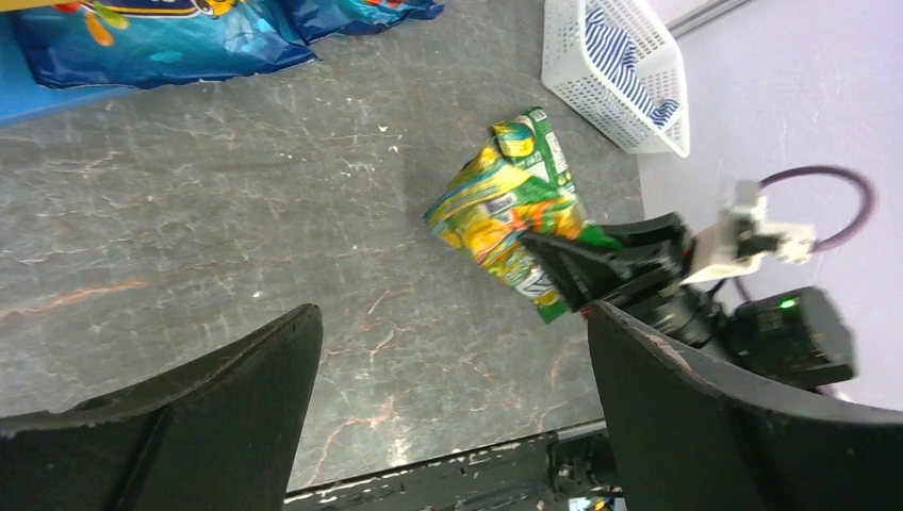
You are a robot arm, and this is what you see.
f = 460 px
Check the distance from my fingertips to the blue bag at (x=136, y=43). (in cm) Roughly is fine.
Distance from the claw tips to the blue bag at (x=136, y=43) is estimated at 33 cm.
